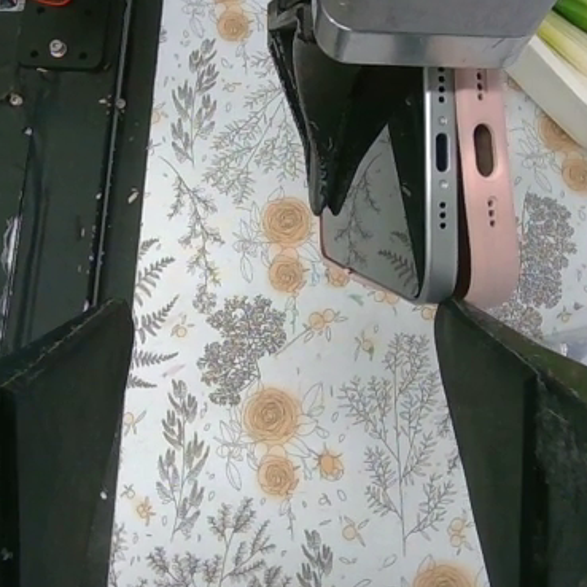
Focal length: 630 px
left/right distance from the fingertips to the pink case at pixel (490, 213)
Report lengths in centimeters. My estimate is 4.7cm right.
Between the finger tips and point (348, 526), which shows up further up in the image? The finger tips are further up in the image.
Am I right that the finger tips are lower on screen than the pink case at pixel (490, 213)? Yes.
